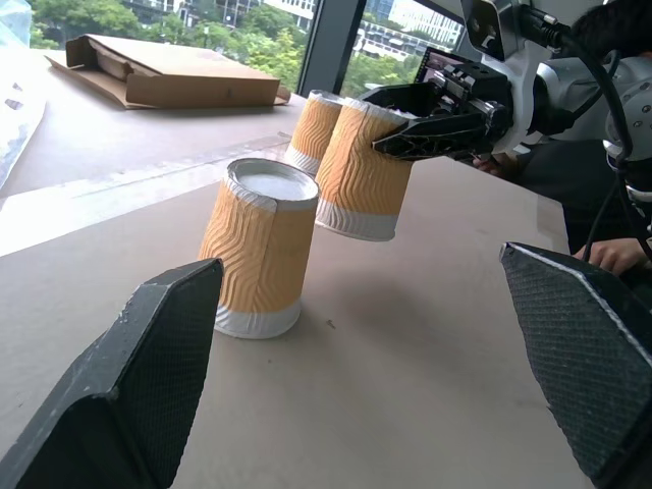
Input: What's the distance from my viewpoint to the point at x=50, y=202? Roughly is fine.
Output: 11 in
Input: What's the distance from my viewpoint to the point at x=167, y=439? Roughly is fine.
Output: 3 in
Input: What's the distance from my viewpoint to the point at x=310, y=142? Roughly is fine.
Output: 18 in
